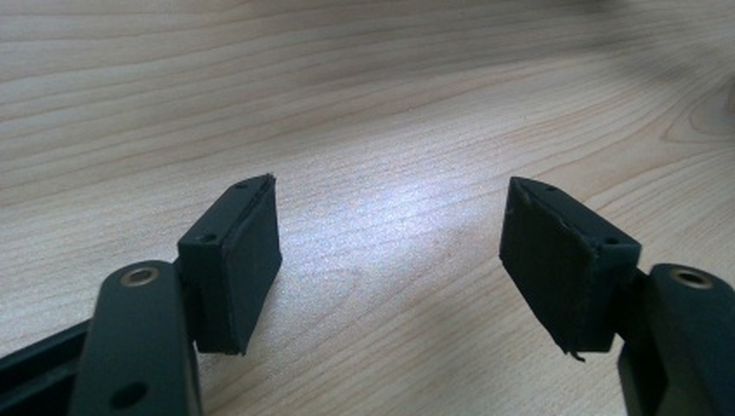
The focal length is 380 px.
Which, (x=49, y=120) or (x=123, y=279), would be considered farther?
(x=49, y=120)

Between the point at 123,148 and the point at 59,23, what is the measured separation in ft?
0.19

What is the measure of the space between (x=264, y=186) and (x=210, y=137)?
47 mm

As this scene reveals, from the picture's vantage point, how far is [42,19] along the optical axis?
5.08 inches

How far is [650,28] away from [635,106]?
0.308 ft

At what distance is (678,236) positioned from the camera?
15.8 cm

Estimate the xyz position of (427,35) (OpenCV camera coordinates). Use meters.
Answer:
(0.030, -0.083, 0.180)

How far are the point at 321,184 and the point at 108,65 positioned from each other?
84 mm

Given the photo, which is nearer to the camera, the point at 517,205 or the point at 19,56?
the point at 517,205

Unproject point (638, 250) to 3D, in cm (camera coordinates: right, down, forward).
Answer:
(4.9, 0.8, 6.7)

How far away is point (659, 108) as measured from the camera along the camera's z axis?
0.20 metres

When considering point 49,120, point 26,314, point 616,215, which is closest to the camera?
point 26,314

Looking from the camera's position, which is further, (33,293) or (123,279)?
(33,293)

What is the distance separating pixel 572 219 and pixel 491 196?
6.7 centimetres

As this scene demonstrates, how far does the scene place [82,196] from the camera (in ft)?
0.34

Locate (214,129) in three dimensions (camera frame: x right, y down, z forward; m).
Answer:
(-0.051, -0.026, 0.126)

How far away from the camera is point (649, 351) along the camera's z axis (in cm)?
6.1

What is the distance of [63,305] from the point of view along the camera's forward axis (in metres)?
0.09

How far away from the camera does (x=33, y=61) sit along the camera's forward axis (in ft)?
0.40

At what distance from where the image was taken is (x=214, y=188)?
0.380 feet

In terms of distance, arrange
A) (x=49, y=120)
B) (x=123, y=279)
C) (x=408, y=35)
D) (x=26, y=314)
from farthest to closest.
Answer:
(x=408, y=35) → (x=49, y=120) → (x=26, y=314) → (x=123, y=279)

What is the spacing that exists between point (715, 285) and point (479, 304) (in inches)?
2.51

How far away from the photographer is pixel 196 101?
0.13 m
